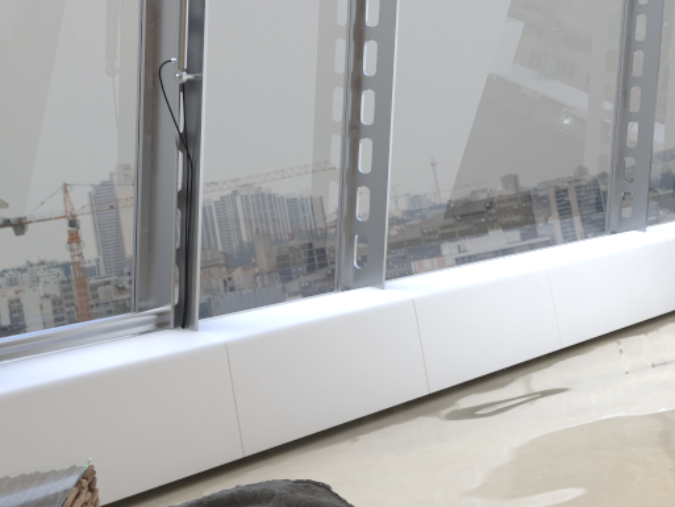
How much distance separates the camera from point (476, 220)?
8.35 metres

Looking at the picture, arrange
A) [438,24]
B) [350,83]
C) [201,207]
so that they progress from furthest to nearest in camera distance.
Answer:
1. [438,24]
2. [350,83]
3. [201,207]

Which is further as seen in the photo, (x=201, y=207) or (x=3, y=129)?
(x=201, y=207)

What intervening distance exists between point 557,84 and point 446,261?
1805mm

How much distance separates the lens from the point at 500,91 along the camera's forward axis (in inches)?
328

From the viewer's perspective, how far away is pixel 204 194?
6.30 m

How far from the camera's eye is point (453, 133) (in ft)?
26.1

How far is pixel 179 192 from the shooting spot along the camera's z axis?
593cm

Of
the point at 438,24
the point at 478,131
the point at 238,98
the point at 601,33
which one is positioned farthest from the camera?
the point at 601,33

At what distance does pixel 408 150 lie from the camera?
25.0ft

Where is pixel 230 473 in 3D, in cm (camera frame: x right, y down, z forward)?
(-52, 107, 577)

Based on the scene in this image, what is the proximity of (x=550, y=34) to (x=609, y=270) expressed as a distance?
1828 mm

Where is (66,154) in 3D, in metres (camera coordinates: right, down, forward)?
(-1.30, -0.47, 5.58)

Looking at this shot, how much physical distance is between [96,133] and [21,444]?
5.19 feet

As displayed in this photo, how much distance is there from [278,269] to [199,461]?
60.7 inches

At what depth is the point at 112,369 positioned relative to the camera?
533 centimetres

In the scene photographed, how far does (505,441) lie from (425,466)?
47 cm

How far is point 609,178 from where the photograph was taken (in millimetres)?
9778

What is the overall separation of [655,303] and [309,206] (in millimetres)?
3584

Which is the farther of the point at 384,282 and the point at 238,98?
the point at 384,282

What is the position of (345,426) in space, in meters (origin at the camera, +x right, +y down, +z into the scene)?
(0.04, 0.97, 6.67)

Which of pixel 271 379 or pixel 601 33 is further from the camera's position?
pixel 601 33

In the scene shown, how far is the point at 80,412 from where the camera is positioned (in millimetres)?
5170
